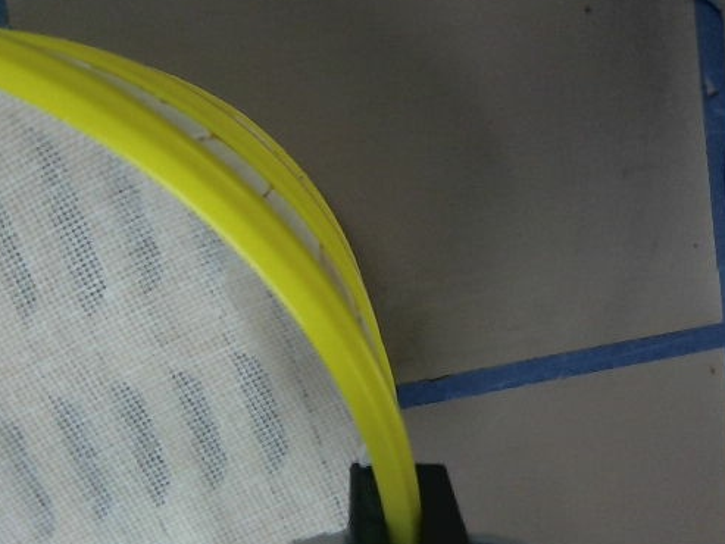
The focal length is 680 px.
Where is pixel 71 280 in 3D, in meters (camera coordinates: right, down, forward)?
(-0.068, 0.002, 0.158)

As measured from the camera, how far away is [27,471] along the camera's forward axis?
0.569 feet

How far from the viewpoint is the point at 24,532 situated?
0.18 meters

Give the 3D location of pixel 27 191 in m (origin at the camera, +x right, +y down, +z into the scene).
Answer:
(-0.076, -0.018, 0.151)

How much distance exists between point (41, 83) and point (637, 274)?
8.40 inches

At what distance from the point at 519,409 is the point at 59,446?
0.16 metres

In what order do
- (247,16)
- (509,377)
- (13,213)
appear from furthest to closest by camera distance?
1. (509,377)
2. (247,16)
3. (13,213)

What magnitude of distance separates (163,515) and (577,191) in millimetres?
172

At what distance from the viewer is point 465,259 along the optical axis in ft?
0.81

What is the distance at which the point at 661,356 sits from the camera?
0.854ft

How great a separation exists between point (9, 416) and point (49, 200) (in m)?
0.06

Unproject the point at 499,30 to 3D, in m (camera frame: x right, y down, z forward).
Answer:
(0.047, -0.083, 0.232)

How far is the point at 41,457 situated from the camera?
0.17 metres

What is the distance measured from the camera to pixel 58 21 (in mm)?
221

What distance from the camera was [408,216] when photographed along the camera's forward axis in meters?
0.24

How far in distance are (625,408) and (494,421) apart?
0.167ft

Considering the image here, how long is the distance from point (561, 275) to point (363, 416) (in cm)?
14.6

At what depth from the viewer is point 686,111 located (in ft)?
0.79

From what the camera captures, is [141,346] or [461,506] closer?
[141,346]

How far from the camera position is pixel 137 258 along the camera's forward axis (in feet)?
0.51

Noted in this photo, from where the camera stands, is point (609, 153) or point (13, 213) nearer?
point (13, 213)

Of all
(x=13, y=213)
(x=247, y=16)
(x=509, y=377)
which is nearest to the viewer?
(x=13, y=213)

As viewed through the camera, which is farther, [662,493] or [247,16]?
[662,493]
